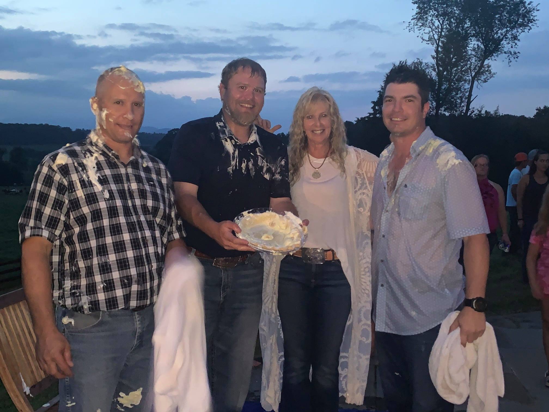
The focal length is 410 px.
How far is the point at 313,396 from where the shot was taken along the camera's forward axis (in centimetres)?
282

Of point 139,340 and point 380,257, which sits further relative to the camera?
point 380,257

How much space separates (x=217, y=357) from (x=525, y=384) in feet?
10.4

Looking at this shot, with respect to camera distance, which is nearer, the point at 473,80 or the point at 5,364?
the point at 5,364

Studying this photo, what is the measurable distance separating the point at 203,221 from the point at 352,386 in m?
1.84

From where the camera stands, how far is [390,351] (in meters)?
2.45

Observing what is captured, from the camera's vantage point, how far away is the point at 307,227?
2.75 meters

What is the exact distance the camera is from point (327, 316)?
8.85ft

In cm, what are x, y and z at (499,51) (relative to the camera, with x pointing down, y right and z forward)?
(-699, 1015, 1834)

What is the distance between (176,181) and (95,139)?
0.55 m

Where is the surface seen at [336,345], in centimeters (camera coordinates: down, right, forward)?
(94, 42, 273)

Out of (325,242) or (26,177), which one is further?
(325,242)

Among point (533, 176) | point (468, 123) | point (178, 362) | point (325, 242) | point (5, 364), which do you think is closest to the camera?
point (178, 362)

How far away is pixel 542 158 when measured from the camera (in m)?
6.18

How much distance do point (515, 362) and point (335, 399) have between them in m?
2.71

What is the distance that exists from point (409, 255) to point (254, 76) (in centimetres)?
140

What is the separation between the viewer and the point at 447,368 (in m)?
2.03

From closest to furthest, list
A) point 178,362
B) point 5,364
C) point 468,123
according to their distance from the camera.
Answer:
point 178,362
point 5,364
point 468,123

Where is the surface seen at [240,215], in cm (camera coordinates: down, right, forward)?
(6, -19, 230)

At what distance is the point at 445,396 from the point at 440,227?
0.87 metres

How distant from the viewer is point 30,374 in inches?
91.0

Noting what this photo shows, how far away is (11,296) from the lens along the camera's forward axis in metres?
2.44

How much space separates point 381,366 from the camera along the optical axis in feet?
8.22
